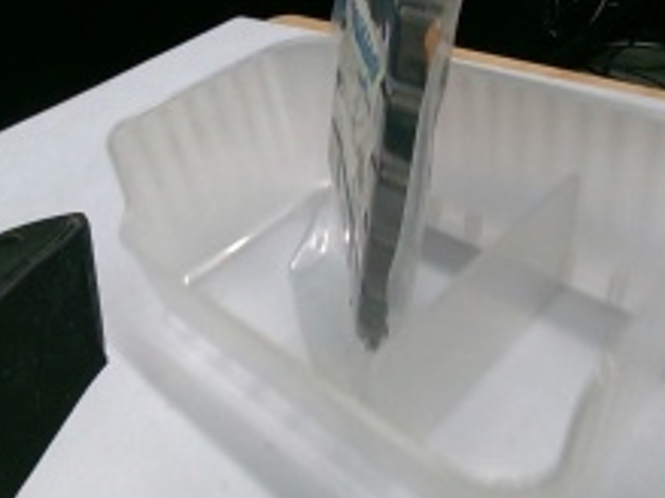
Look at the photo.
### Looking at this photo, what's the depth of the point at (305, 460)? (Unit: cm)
25.9

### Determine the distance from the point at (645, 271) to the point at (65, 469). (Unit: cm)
24.8

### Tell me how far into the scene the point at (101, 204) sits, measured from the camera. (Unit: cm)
42.5

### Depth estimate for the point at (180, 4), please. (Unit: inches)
54.0

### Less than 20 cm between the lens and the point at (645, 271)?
No

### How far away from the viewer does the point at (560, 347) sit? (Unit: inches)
10.8

